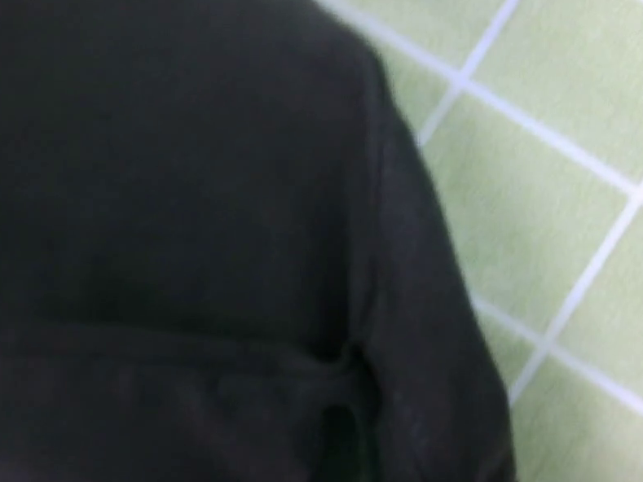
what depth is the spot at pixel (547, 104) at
Approximately 20.0 cm
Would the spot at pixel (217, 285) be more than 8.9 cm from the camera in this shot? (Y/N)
Y
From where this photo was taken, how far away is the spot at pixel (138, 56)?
Approximately 18.4 cm
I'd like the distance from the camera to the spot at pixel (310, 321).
Approximately 17.6 cm
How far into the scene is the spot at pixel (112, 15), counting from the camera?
Approximately 18.5 cm
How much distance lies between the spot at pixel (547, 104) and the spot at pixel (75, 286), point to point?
Approximately 12.9 cm
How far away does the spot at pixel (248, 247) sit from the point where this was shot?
Approximately 17.8 cm
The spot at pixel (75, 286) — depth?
Approximately 17.4 cm
